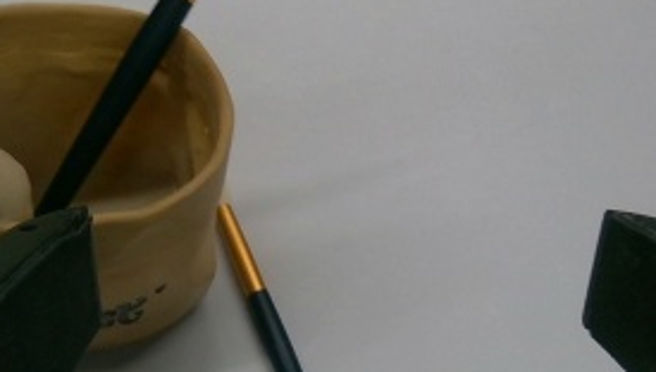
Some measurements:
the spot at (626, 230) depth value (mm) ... 83
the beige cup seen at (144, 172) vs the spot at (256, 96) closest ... beige cup seen at (144, 172)
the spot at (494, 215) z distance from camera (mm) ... 218
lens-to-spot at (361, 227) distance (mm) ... 199
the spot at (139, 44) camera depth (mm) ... 123
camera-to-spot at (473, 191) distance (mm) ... 222
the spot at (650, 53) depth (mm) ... 307
